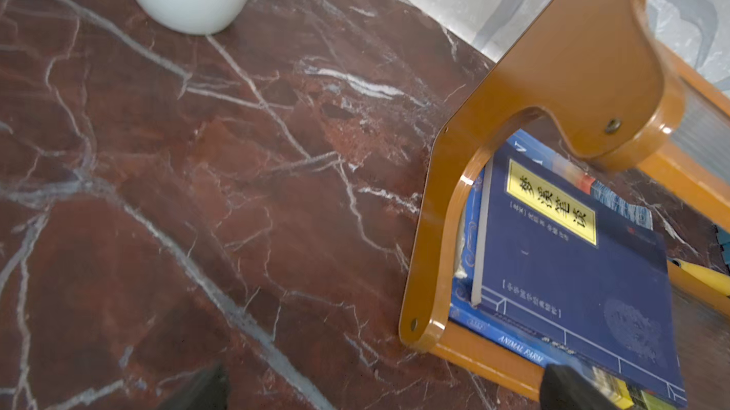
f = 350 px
<question>Would the dark blue book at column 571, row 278 be cut away before the middle if you cropped the photo bit by bit from its left side?</question>
<answer>no</answer>
<question>Should a rope on the dark blue book be pulled rightwards to centre it in the frame?</question>
<answer>no</answer>
